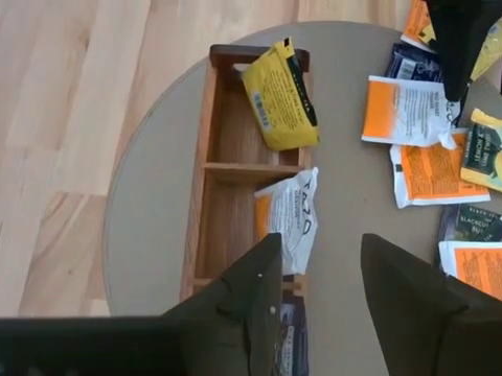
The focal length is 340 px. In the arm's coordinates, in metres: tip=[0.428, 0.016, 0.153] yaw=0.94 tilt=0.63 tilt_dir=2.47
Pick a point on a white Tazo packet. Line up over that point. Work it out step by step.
White Tazo packet: at (296, 218)
Where the gripper would land: (307, 263)
Gap right in the picture ≈ -0.007 m
Gap up in the picture ≈ 0.026 m
Picture right, in the arm's axes = (cos(yaw), sin(yaw)) = (cos(0.94), sin(0.94)) = (0.590, 0.808)
Picture up, in the arm's axes = (-sin(yaw), cos(yaw)) = (-0.808, 0.590)
Move = gap right × picture right + gap up × picture up = -0.007 × (0.590, 0.808) + 0.026 × (-0.808, 0.590) = (-0.025, 0.010) m
Target = tip + move = (0.428, 0.016) + (-0.025, 0.010) = (0.403, 0.026) m
Length of the move = √((-0.025)² + 0.010²) = 0.027 m
Lined up already (within 0.02 m)? 0.027 ≥ 0.02, so no
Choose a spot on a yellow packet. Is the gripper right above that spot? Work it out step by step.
Yellow packet: at (282, 96)
Where the gripper would land: (307, 263)
Gap right in the picture ≈ -0.016 m
Gap up in the picture ≈ 0.106 m
Picture right, in the arm's axes = (cos(yaw), sin(yaw)) = (cos(0.94), sin(0.94)) = (0.590, 0.808)
Picture up, in the arm's axes = (-sin(yaw), cos(yaw)) = (-0.808, 0.590)
Move = gap right × picture right + gap up × picture up = -0.016 × (0.590, 0.808) + 0.106 × (-0.808, 0.590) = (-0.095, 0.050) m
Target = tip + move = (0.428, 0.016) + (-0.095, 0.050) = (0.333, 0.066) m
Length of the move = √((-0.095)² + 0.050²) = 0.107 m
Lined up (within 0.02 m)? 0.107 ≥ 0.02, so no
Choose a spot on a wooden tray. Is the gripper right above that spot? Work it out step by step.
Wooden tray: at (236, 166)
Where the gripper would land: (307, 263)
Gap right in the picture ≈ -0.047 m
Gap up in the picture ≈ 0.064 m
Picture right, in the arm's axes = (cos(yaw), sin(yaw)) = (cos(0.94), sin(0.94)) = (0.590, 0.808)
Picture up, in the arm's axes = (-sin(yaw), cos(yaw)) = (-0.808, 0.590)
Move = gap right × picture right + gap up × picture up = -0.047 × (0.590, 0.808) + 0.064 × (-0.808, 0.590) = (-0.079, 0.000) m
Target = tip + move = (0.428, 0.016) + (-0.079, 0.000) = (0.349, 0.016) m
Length of the move = √((-0.079)² + 0.000²) = 0.079 m
Lined up (within 0.02 m)? 0.079 ≥ 0.02, so no
